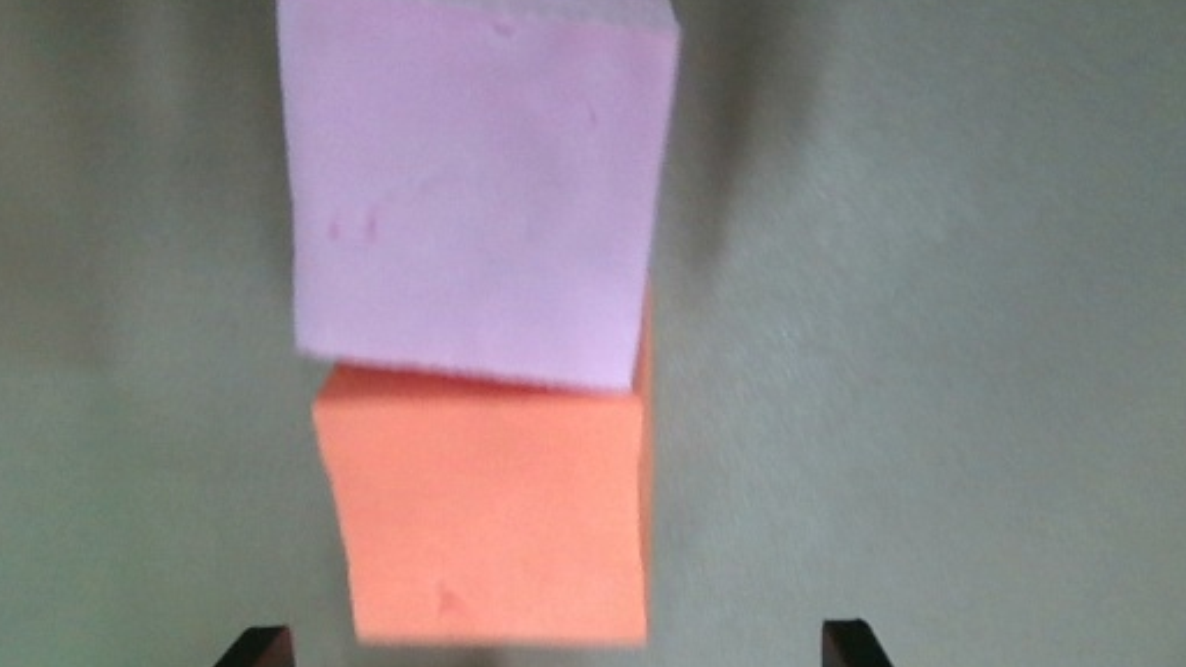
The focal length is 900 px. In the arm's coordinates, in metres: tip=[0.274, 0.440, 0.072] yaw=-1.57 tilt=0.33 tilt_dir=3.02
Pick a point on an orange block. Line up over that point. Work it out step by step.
Orange block: pixel (492, 501)
Where the gripper would land: (568, 562)
Offset right in the image ≈ -0.014 m
Offset up in the image ≈ 0.015 m
Image right, in the arm's axes = (cos(yaw), sin(yaw)) = (cos(-1.57), sin(-1.57)) = (0.001, -1.000)
Image up, in the arm's axes = (-sin(yaw), cos(yaw)) = (1.000, 0.001)
Move = offset right × image right + offset up × image up = -0.014 × (0.001, -1.000) + 0.015 × (1.000, 0.001) = (0.015, 0.014) m
New position = tip + move = (0.274, 0.440) + (0.015, 0.014) = (0.289, 0.454) m
Distance to move = √(0.015² + 0.014²) = 0.021 m
Lined up to begin with (within 0.02 m)? 0.021 ≥ 0.02, so no
